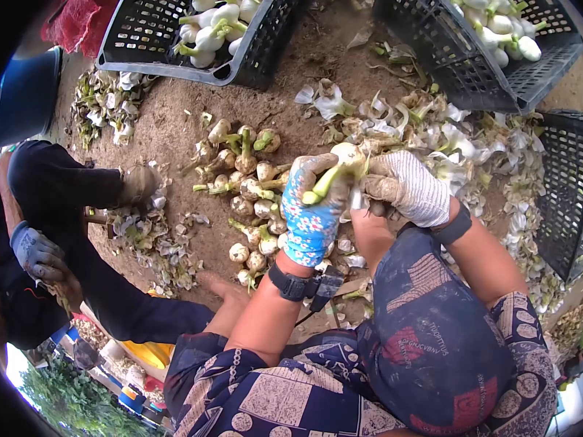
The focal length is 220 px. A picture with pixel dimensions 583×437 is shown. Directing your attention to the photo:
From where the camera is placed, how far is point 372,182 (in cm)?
22.0

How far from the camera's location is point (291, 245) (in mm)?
277

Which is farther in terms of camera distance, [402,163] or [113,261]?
[113,261]

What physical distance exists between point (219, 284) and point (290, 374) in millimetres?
473

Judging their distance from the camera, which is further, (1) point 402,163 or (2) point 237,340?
(2) point 237,340

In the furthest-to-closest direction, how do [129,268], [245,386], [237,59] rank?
[129,268]
[237,59]
[245,386]

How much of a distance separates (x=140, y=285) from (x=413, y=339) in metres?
1.06

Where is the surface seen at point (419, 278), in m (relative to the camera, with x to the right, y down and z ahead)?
(0.133, 0.062, 0.200)

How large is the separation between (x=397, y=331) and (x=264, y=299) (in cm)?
17.6

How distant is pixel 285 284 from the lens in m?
0.28

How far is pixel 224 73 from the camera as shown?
0.724 ft

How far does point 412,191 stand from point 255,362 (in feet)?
0.93

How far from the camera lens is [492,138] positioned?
32.8 cm

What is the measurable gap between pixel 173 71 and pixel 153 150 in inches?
14.96

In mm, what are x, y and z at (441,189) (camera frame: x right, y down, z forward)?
(167, -34, 208)

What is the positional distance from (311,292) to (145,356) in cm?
95.1

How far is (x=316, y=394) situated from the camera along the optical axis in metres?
0.17

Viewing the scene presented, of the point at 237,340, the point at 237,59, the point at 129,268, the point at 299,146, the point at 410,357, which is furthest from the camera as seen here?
the point at 129,268

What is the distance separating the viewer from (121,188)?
1.686ft

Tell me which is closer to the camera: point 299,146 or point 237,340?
point 237,340

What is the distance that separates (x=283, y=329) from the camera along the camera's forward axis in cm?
28.8

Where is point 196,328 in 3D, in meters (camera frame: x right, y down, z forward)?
(-0.347, 0.386, 0.680)

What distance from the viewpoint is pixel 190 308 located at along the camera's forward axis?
72.1 cm
